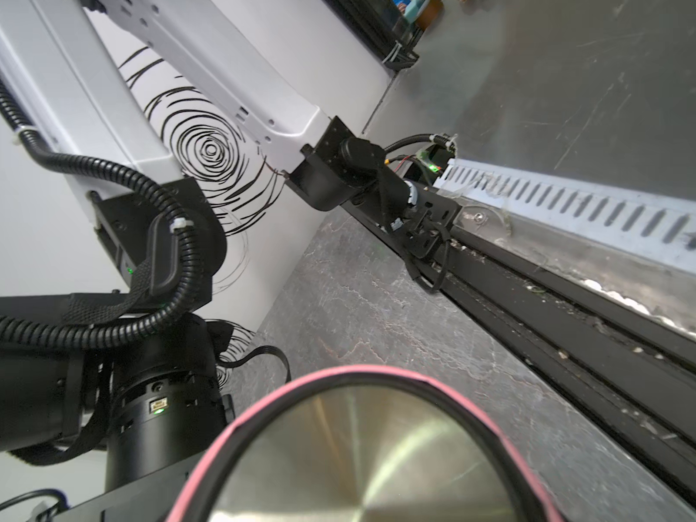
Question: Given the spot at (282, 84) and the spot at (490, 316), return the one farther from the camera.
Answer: spot at (282, 84)

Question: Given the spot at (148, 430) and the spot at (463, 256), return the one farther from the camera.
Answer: spot at (463, 256)

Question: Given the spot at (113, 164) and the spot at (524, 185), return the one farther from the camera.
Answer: spot at (524, 185)

